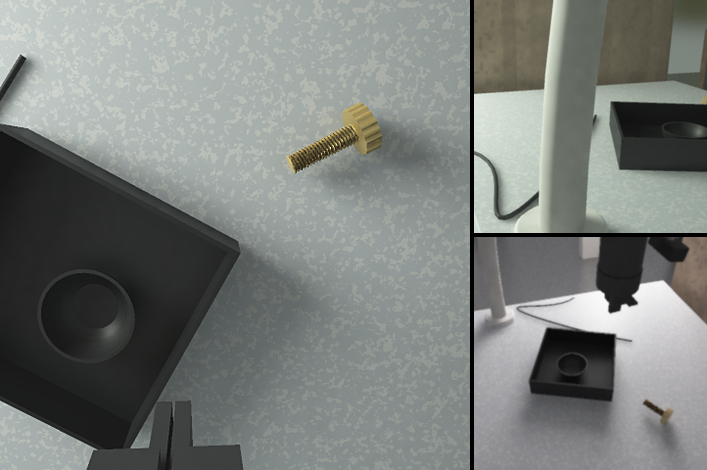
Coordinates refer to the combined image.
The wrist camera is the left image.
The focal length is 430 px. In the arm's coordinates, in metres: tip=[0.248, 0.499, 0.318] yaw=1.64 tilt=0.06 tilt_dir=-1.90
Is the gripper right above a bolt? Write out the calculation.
Bolt: pixel (353, 133)
Going straight down, the gripper lands at: (206, 250)
Gap right in the image ≈ 0.115 m
Gap up in the image ≈ 0.091 m
Image right, in the arm's axes = (cos(yaw), sin(yaw)) = (cos(1.64), sin(1.64)) = (-0.069, 0.998)
Image up, in the arm's axes = (-sin(yaw), cos(yaw)) = (-0.998, -0.069)
Move = gap right × image right + gap up × image up = 0.115 × (-0.069, 0.998) + 0.091 × (-0.998, -0.069) = (-0.099, 0.108) m
Target = tip + move = (0.248, 0.499) + (-0.099, 0.108) = (0.149, 0.607) m
Length of the move = √((-0.099)² + 0.108²) = 0.147 m
Lined up (within 0.02 m)? 0.147 ≥ 0.02, so no
